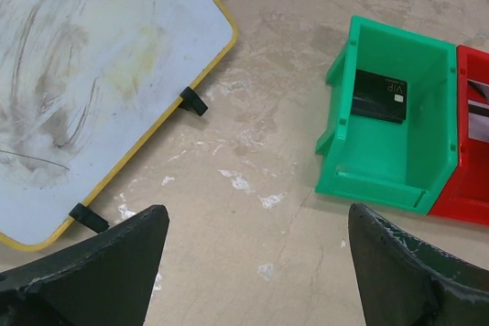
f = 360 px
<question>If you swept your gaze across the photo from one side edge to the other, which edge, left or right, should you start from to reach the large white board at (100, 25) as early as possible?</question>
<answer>left</answer>
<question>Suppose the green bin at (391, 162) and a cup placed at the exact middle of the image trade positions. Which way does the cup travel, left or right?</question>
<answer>right</answer>
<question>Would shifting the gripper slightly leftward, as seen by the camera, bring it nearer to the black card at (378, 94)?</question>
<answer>no</answer>
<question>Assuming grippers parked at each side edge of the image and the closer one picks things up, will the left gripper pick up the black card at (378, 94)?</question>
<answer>no</answer>
